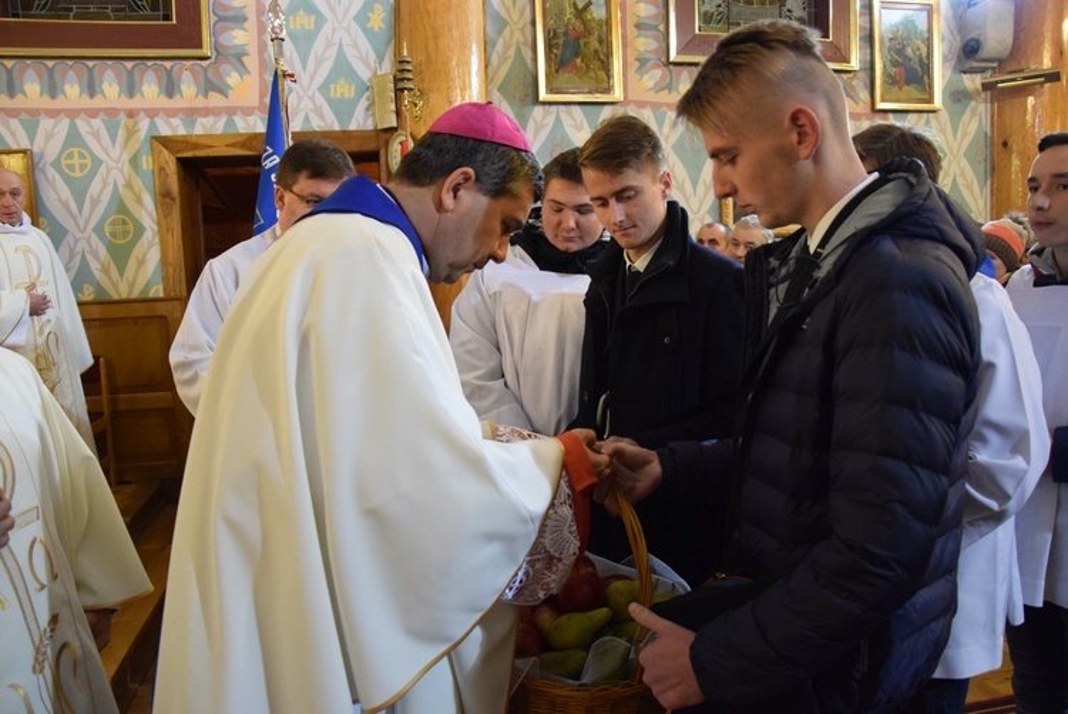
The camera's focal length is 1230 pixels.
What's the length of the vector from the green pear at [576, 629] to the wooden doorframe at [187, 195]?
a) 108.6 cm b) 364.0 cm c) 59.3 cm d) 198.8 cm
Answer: b) 364.0 cm
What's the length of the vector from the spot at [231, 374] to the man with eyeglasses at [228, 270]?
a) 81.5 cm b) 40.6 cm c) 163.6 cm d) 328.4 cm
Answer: c) 163.6 cm
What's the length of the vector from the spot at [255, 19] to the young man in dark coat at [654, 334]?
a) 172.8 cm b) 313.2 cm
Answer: b) 313.2 cm
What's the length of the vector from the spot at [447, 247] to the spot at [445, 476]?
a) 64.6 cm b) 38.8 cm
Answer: b) 38.8 cm
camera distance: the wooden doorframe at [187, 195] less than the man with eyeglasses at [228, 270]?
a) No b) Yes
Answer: a) No
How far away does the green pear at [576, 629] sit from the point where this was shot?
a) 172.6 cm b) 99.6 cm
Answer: a) 172.6 cm
